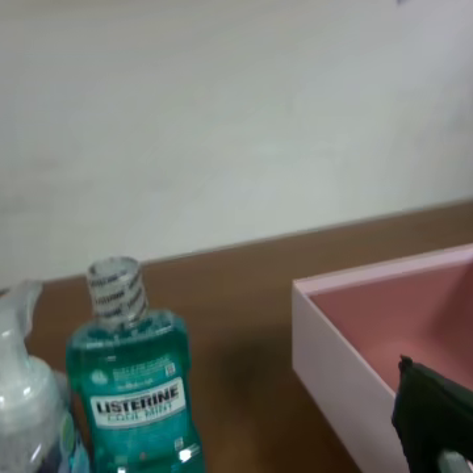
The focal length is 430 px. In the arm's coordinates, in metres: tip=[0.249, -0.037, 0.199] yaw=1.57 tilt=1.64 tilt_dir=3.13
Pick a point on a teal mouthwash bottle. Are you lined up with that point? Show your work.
Teal mouthwash bottle: pixel (129, 347)
Going straight down, the gripper lands: below the image
Error right in the image ≈ -0.044 m
Error up in the image ≈ 0.129 m
Image right, in the arm's axes = (cos(yaw), sin(yaw)) = (cos(1.57), sin(1.57)) = (0.001, 1.000)
Image up, in the arm's axes = (-sin(yaw), cos(yaw)) = (-1.000, 0.001)
Move = error right * image right + error up * image up = -0.044 * (0.001, 1.000) + 0.129 * (-1.000, 0.001) = (-0.129, -0.044) m
New position = tip + move = (0.249, -0.037) + (-0.129, -0.044) = (0.120, -0.081) m
Length of the move = sqrt((-0.129)^2 + (-0.044)^2) = 0.136 m
Lined up (within 0.02 m)? 0.136 >= 0.02, so no
